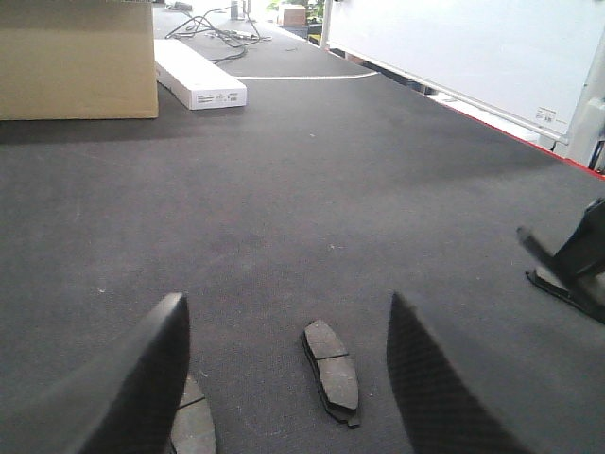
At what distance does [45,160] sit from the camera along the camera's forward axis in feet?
2.50

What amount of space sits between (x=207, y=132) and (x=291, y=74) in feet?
2.00

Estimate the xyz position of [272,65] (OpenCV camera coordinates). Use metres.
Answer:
(-0.053, -0.464, 1.529)

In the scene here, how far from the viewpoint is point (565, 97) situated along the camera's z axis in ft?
3.22

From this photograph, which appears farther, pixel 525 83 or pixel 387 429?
pixel 525 83

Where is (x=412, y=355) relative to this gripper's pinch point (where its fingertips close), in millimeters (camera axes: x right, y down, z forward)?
(26, 2, -19)

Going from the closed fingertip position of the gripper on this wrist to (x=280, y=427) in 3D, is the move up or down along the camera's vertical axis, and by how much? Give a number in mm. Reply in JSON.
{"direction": "down", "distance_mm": 142}

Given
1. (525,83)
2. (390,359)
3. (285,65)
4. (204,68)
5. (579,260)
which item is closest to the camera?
(390,359)

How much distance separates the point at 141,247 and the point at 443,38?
3.558 feet

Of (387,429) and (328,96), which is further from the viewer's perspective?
(328,96)

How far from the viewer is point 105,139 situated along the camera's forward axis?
859 millimetres

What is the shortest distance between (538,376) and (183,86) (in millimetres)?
896

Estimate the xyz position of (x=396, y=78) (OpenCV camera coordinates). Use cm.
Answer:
(35.7, -42.9, 154.7)

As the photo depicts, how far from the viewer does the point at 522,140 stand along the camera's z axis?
1050 mm

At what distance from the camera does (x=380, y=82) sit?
143.1 centimetres

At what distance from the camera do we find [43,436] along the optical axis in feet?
0.20

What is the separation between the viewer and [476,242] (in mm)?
639

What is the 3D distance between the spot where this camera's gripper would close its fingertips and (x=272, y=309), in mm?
373

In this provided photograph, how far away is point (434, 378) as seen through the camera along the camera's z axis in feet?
0.29

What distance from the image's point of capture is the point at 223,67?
1455mm

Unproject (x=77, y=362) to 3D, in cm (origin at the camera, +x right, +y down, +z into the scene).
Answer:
(-18.2, 13.4, 40.7)

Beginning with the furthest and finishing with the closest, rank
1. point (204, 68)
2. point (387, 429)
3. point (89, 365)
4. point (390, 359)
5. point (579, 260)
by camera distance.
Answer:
point (204, 68), point (579, 260), point (387, 429), point (390, 359), point (89, 365)

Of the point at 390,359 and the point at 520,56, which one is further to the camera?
the point at 520,56

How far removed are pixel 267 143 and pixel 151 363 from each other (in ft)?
2.75

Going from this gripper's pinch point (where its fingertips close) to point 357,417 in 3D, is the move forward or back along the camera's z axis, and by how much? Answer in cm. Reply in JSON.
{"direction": "forward", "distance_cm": 25.8}

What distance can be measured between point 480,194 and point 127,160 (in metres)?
0.59
